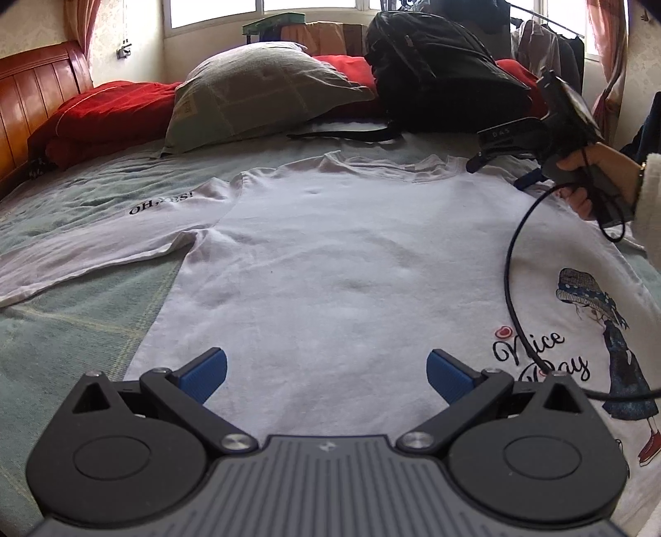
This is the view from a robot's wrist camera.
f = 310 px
3D dist the spot at 539,250 to the spot at 403,82 - 44.4 cm.
front-most of the spot at 206,138, the spot at 421,186 - The spot at 421,186.
the spot at 119,501 depth value - 3.4 cm.
farther from camera (the spot at 556,206 vs the spot at 403,82) - The spot at 403,82.
camera-to-spot at 521,56 distance - 127.1 cm.
depth at the spot at 539,250 - 24.6 cm.
Euclidean the spot at 556,206–the spot at 521,56 - 187.4 cm.
